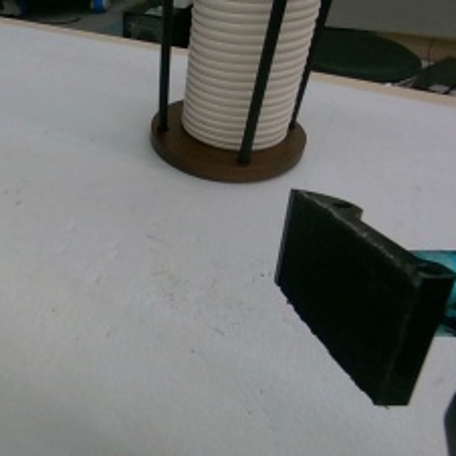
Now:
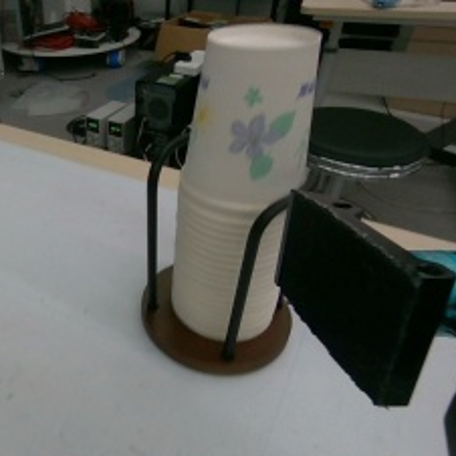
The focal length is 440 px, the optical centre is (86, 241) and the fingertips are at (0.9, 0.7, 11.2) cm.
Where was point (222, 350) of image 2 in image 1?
[238, 157]
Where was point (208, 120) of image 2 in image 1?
out of view
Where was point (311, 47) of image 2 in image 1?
out of view
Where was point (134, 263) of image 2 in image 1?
[138, 105]
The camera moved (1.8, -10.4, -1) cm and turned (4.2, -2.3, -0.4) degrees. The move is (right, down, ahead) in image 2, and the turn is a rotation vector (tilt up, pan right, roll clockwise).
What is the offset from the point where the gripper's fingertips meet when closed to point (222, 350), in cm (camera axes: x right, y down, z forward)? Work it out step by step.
Same point in image 1: (238, 157)
Lens distortion: small
Corrected for the turn = (238, 157) rotated by (-4.2, 2.3, 0.4) degrees = (257, 190)
Disparity in y = 190 - 350 = -160 px
Pixels from centre = 190 - 241 = -51 px
Depth = (focal length · move down - pixels from centre · move ahead) / disparity = (440 · (-10.4) - (-51) · (-1)) / (-160) = (-4576 - 51) / (-160) = -4627 / (-160) = 28.9 cm
Right of the camera = (x - centre x) · depth / focal length = (222 - 86) · 28.9 / 440 = 8.9 cm
Down from the camera = (y - centre y) · depth / focal length = (350 - 241) · 28.9 / 440 = 7.2 cm
Offset = (right, down, depth) - fingertips = (8.9, 7.2, 28.9) - (0.9, 0.7, 11.2) = (8.0, 6.5, 17.7) cm
Between the fingers? no
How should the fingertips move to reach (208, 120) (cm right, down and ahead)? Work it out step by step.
Same point in image 1: out of view, so can't triangulate
Depth by eye ≈ 22.9 cm
Right of the camera = (x - centre x) · depth / focal length = (208 - 86) · 22.9 / 440 = 6.3 cm
Down from the camera = (y - centre y) · depth / focal length = (120 - 241) · 22.9 / 440 = -6.3 cm
Offset = (right, down, depth) - fingertips = (6.3, -6.3, 22.9) - (0.9, 0.7, 11.2) = (5.4, -7.0, 11.7) cm
Between the fingers? no
